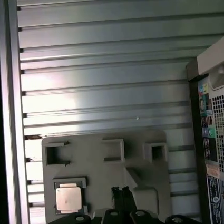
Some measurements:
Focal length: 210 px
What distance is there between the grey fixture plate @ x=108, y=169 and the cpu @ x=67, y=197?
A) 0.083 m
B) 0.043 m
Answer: A) 0.083 m
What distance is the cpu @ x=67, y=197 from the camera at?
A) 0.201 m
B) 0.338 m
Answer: B) 0.338 m
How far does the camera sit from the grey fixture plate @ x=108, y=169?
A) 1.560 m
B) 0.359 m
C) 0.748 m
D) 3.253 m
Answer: B) 0.359 m
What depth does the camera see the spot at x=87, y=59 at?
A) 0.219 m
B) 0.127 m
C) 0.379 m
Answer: C) 0.379 m
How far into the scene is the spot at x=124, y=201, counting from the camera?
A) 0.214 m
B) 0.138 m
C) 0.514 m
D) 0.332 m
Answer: B) 0.138 m
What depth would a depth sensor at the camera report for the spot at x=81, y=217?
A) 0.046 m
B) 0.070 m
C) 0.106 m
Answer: C) 0.106 m
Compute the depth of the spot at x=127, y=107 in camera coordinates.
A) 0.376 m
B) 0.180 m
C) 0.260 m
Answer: A) 0.376 m
